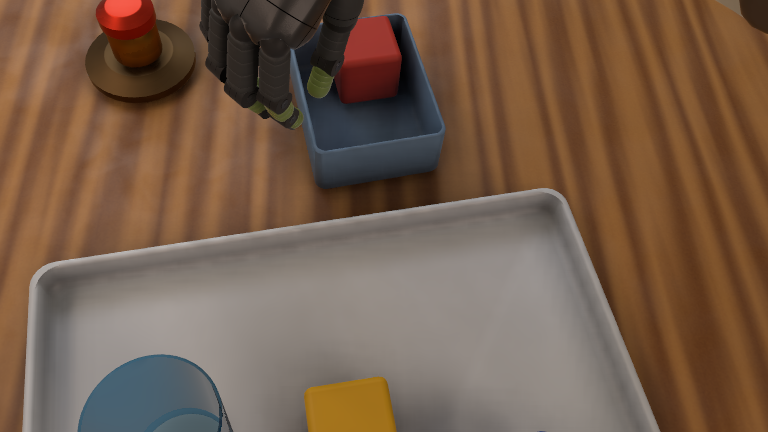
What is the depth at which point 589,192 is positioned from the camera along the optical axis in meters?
0.55

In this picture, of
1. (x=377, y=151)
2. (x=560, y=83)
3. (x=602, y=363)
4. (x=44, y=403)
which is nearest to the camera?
(x=44, y=403)

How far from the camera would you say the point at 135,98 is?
0.56 meters

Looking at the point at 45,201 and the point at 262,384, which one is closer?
the point at 262,384

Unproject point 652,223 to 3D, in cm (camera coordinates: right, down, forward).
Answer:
(21.1, 0.6, 54.1)

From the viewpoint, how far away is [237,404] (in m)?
0.44

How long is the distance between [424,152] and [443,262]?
8.6 centimetres

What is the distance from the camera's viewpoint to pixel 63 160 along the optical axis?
0.54 meters

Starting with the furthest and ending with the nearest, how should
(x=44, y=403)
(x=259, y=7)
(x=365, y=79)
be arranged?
(x=365, y=79) → (x=44, y=403) → (x=259, y=7)

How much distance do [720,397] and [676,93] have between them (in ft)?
0.90

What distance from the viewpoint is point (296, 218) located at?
1.719 ft

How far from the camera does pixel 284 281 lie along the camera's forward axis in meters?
0.49

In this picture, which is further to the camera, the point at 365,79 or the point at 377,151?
the point at 365,79

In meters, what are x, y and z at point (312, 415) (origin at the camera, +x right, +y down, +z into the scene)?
(-0.041, 0.114, 0.394)

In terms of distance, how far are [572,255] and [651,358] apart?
0.09 metres

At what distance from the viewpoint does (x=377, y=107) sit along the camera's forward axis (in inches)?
22.85

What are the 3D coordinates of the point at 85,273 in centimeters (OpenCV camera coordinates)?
(-20.5, 4.0, 47.5)

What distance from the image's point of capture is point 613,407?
458 millimetres

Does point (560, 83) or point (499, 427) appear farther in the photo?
point (560, 83)

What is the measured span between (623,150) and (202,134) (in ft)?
1.14

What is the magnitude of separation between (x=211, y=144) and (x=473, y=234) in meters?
0.22

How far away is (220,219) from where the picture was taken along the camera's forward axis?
52.0 cm

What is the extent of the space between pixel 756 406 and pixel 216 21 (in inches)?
17.01
